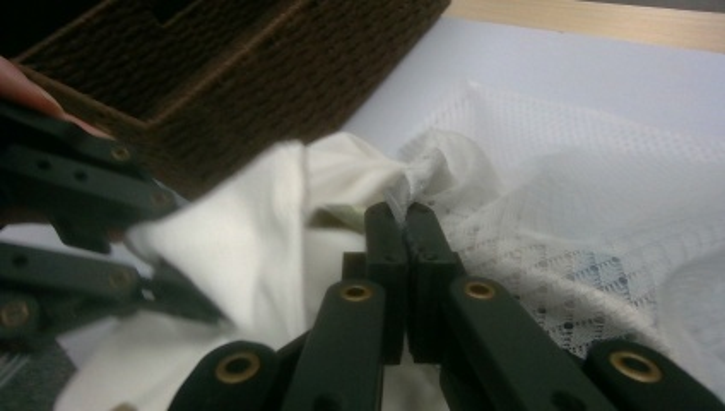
Between the point at (x=373, y=57) and the point at (x=344, y=312), the one more in the foreground is the point at (x=344, y=312).
The camera's distance to the point at (x=187, y=142) is greater than its distance to the point at (x=407, y=339) by 17.4 centimetres.
The point at (x=344, y=312) lies at a distance from the point at (x=373, y=57) of about 34.3 centimetres.
